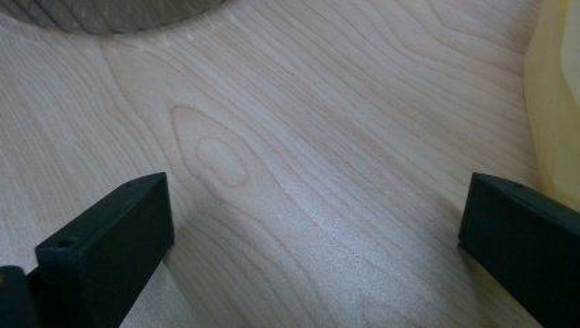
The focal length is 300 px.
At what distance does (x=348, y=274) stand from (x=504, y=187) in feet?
0.16

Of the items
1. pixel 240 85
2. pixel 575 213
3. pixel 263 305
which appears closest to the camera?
pixel 575 213

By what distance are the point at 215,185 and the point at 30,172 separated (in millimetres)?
69

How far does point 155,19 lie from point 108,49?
25 mm

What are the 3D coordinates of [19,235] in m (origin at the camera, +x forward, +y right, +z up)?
(0.099, -0.090, -0.024)

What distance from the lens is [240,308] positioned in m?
0.09

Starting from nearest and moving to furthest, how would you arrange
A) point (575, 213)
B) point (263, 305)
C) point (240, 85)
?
point (575, 213)
point (263, 305)
point (240, 85)

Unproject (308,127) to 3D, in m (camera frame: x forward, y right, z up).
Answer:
(0.115, 0.007, 0.014)

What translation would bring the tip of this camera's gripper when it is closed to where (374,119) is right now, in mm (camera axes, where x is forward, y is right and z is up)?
(4, 24, 24)

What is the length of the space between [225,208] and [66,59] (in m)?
0.10

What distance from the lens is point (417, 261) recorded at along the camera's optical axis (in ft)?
0.31

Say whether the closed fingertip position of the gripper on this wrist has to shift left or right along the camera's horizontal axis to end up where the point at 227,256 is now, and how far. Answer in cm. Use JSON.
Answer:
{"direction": "left", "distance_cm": 2.9}

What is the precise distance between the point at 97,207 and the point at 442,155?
10.9 centimetres

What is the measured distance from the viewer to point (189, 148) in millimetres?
112

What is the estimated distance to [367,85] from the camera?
123 millimetres

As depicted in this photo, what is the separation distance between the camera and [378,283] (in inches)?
3.59

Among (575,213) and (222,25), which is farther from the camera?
(222,25)

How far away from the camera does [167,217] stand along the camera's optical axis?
81mm

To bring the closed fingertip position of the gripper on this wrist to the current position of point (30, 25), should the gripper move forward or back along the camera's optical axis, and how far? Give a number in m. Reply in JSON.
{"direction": "forward", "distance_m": 0.028}

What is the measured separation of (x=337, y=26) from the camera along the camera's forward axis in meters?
0.14

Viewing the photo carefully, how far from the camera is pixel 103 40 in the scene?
0.446 ft

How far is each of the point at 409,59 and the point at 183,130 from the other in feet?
0.33

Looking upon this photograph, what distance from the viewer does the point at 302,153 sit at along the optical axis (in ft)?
0.36

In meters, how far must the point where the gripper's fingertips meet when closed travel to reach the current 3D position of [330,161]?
0.01

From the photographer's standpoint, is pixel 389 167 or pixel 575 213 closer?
pixel 575 213

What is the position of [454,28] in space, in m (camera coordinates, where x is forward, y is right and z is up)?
(0.138, 0.077, 0.063)

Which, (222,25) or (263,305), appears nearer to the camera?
(263,305)
